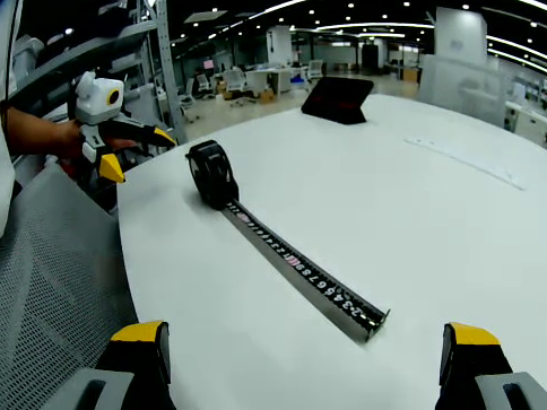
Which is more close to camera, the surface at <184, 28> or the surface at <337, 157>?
surface at <337, 157>
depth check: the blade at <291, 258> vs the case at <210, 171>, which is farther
case
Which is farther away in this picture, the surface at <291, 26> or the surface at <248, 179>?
surface at <291, 26>
